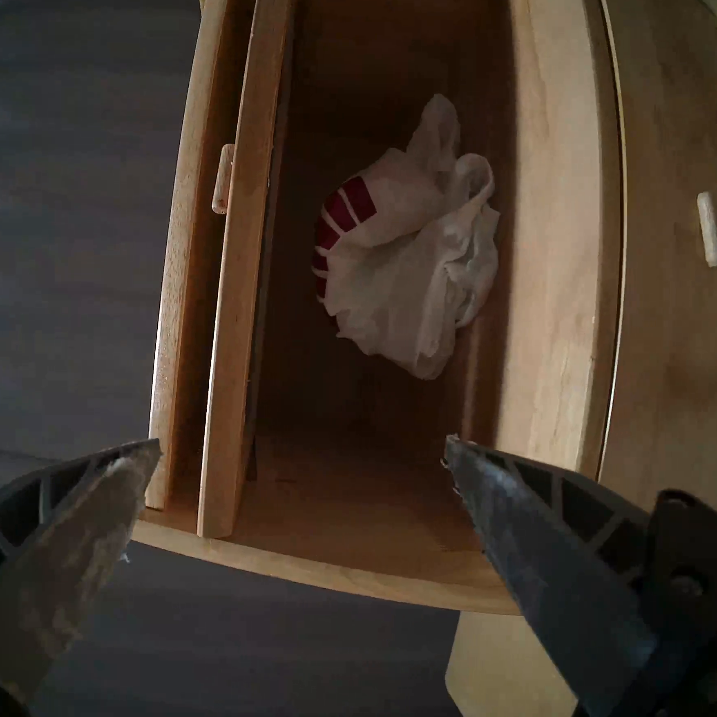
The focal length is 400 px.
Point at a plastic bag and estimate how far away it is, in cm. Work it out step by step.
Position in the image: (405, 259)
Opposite edges: (351, 339), (463, 155)
Size in the image = √((463 - 351)² + (339 - 155)²) = 215 px
Physical size ≈ 15.7 cm
Distance = focal length · physical size / size in the image = 400 · 15.7 / 215 = 29.2 cm
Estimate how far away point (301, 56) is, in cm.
34.1
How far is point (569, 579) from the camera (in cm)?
6.0
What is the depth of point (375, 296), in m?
0.315
